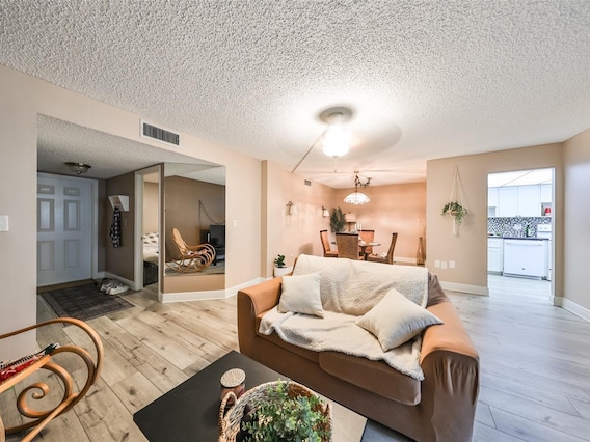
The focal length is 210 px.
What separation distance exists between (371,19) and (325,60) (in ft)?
1.30

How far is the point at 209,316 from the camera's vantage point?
282cm

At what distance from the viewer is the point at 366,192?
7.00 meters

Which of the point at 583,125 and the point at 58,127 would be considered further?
the point at 583,125

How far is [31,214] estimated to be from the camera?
1795 millimetres

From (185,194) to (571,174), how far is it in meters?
5.73

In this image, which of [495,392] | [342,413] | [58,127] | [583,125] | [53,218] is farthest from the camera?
[53,218]

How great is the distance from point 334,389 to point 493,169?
4.21 meters

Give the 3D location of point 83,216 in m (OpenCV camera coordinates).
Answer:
(-4.29, -0.10, 4.40)

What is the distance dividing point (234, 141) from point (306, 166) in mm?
1846

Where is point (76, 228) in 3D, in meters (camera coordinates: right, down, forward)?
(-4.34, 0.15, 4.30)

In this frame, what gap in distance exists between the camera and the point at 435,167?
4005 millimetres

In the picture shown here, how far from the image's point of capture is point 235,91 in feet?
6.45

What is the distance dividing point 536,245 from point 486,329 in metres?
3.55

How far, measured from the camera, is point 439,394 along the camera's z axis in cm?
108

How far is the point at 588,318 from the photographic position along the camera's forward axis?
8.69ft

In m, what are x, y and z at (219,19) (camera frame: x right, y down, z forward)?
(-0.44, -1.19, 1.27)

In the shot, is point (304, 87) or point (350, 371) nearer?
point (350, 371)

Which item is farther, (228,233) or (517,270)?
(517,270)

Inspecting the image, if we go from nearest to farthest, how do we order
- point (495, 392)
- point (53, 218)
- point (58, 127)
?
point (495, 392) < point (58, 127) < point (53, 218)

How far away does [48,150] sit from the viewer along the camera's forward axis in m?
2.82

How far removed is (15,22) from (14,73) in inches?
26.8

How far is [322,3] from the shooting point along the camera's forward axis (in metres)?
1.17
